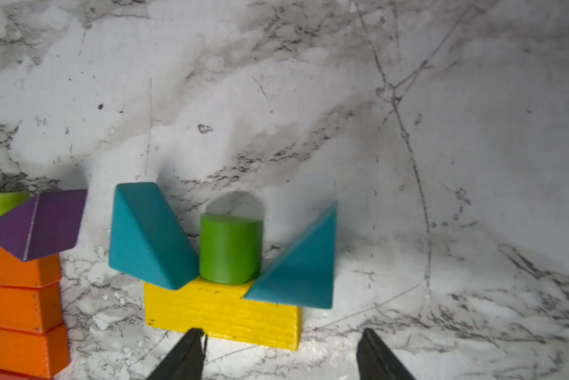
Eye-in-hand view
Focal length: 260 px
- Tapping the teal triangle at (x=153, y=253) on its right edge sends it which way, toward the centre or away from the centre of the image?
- away from the centre
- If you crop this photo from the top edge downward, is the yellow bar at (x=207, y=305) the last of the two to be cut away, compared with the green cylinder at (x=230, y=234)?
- yes
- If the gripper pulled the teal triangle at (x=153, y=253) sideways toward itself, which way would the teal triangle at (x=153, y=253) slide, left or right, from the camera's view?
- right
